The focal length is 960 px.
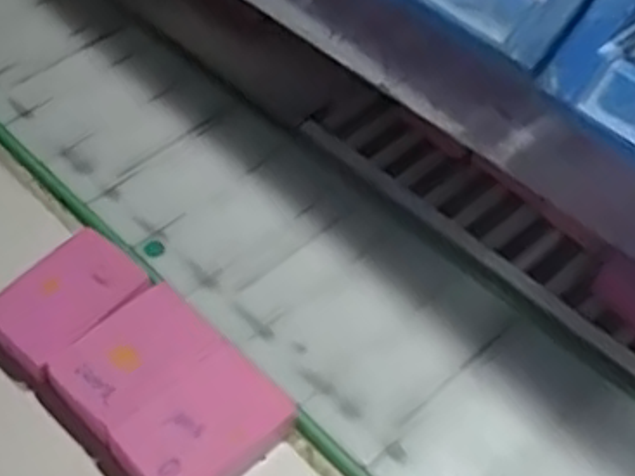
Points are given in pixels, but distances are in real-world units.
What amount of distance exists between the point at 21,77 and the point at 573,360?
327 mm

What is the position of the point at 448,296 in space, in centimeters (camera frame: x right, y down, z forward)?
(6.0, 2.7, 47.5)

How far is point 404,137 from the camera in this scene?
543 mm

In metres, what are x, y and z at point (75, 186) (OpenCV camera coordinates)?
(-0.126, -0.027, 0.485)

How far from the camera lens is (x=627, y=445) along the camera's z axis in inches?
17.10

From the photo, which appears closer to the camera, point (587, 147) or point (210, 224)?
point (587, 147)

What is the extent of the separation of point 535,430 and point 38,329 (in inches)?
8.58

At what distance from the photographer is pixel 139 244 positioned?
469 millimetres

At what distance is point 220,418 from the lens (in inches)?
15.91

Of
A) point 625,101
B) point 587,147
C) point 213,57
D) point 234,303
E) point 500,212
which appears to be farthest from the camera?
point 213,57

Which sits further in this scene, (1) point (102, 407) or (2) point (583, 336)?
(2) point (583, 336)

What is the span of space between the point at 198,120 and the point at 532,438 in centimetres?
23.9

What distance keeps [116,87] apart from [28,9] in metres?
0.088

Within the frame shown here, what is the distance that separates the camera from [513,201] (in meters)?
0.517

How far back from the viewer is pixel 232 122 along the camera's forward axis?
0.537 m

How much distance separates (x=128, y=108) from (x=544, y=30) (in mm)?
246

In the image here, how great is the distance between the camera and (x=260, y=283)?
0.464m

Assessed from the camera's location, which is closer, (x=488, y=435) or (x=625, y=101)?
(x=625, y=101)

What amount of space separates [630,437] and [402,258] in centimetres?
12.4

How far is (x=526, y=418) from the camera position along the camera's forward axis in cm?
43.5

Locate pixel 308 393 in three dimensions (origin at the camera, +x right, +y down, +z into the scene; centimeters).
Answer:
(-0.5, 6.8, 42.9)

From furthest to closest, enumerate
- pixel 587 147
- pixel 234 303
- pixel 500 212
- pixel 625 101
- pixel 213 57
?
pixel 213 57, pixel 500 212, pixel 234 303, pixel 587 147, pixel 625 101

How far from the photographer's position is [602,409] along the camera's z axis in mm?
445
